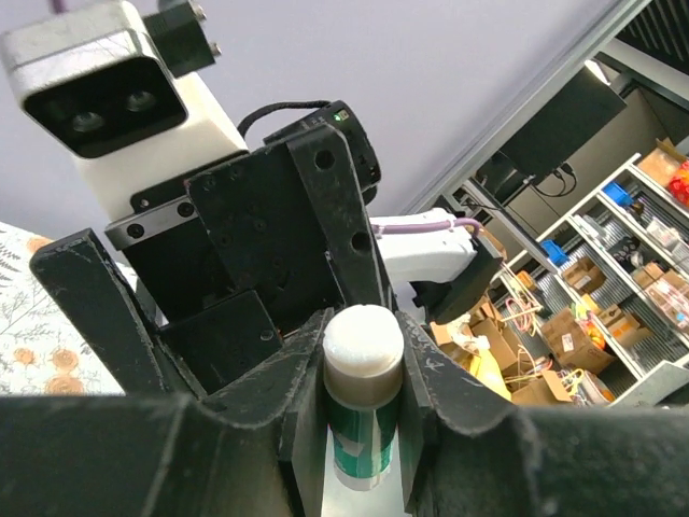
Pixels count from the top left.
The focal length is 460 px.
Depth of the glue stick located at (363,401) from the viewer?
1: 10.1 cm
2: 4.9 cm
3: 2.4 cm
1: 10.1 cm
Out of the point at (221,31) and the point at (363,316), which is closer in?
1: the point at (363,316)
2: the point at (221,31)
1: the point at (363,316)
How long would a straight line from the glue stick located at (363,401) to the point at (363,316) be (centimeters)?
1.8 cm
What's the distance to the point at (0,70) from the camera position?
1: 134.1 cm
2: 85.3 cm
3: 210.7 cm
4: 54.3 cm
4: 54.3 cm
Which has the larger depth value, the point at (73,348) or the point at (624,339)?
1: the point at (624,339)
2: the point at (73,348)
1: the point at (624,339)
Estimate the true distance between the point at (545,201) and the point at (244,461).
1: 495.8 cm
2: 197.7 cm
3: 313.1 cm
1: 495.8 cm
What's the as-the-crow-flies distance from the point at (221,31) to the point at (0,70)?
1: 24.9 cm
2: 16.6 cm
1: 24.9 cm
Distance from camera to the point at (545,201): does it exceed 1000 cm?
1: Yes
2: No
2: No
